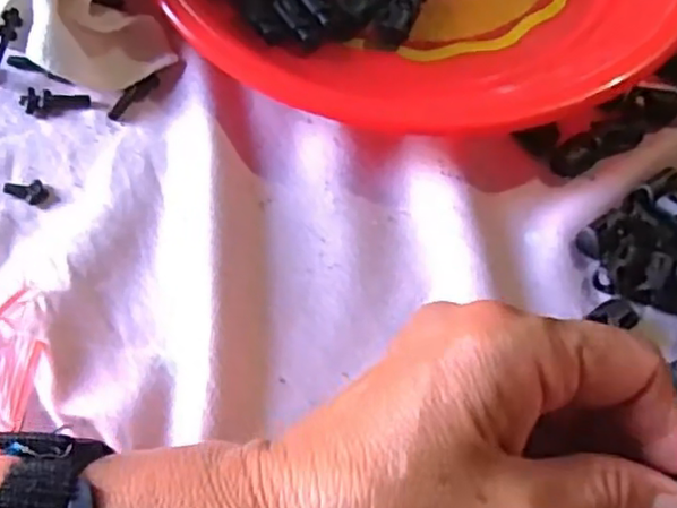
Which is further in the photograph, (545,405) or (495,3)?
(495,3)

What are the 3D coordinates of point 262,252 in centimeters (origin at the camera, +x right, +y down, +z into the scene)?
(-3.1, 0.0, 29.4)

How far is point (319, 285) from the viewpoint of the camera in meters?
0.294

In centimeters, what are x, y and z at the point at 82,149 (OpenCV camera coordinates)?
(-10.7, -4.3, 29.8)

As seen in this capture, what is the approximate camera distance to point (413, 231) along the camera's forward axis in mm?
311

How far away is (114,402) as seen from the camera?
0.255 m

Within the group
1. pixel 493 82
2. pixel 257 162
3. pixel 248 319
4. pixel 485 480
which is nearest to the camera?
pixel 485 480

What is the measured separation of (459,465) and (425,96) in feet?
0.613

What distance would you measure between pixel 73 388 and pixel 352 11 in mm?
200

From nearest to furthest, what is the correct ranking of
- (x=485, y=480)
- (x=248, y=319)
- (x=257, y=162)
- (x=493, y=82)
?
(x=485, y=480)
(x=248, y=319)
(x=257, y=162)
(x=493, y=82)

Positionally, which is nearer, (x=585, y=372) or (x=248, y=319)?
(x=585, y=372)

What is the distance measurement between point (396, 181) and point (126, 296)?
0.398 ft

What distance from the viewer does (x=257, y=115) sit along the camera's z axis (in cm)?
32.3

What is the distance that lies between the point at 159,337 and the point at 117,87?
114 mm

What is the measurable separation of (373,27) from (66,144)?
14.4cm

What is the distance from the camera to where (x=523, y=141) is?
337 millimetres

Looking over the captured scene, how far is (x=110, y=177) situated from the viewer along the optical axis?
29.4 cm

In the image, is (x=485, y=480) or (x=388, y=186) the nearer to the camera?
(x=485, y=480)

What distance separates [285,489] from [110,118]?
0.184m

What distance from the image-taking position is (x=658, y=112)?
34.9 centimetres

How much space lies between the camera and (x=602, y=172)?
0.336m

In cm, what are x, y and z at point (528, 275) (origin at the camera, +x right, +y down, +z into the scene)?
(7.2, 0.9, 31.2)

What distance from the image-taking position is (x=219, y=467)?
0.656 ft
